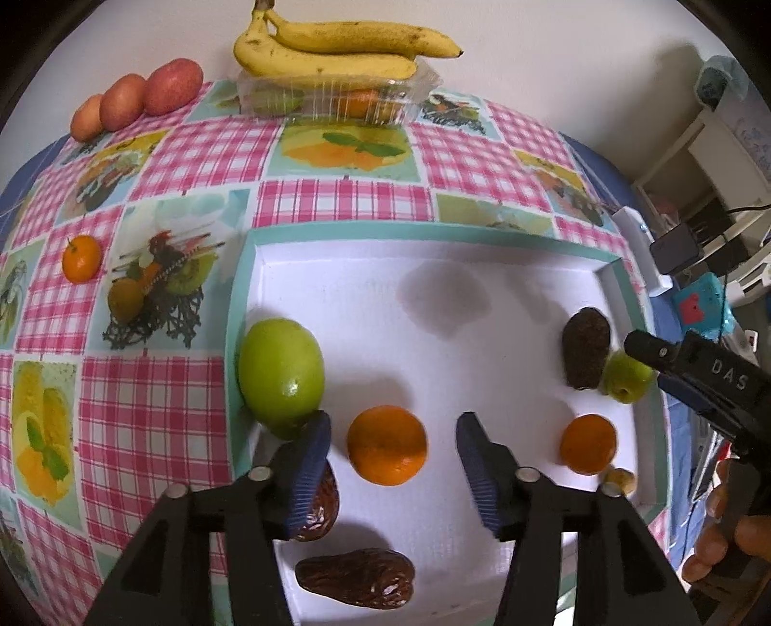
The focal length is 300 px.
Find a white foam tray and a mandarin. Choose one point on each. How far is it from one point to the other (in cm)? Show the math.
White foam tray: at (434, 289), depth: about 17.3 cm
Mandarin: at (387, 444), depth: about 10.9 cm
Difference across the image: about 7.5 cm
Depth difference = 17.3 - 10.9 = 6.4 cm
Distance = sqrt(difference across the image^2 + depth difference^2) = sqrt(7.5^2 + 6.4^2) = 9.9 cm
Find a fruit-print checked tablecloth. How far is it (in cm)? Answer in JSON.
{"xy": [159, 395], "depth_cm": 12.3}
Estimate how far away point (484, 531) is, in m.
0.134
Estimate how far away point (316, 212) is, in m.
0.173
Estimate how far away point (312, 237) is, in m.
0.147
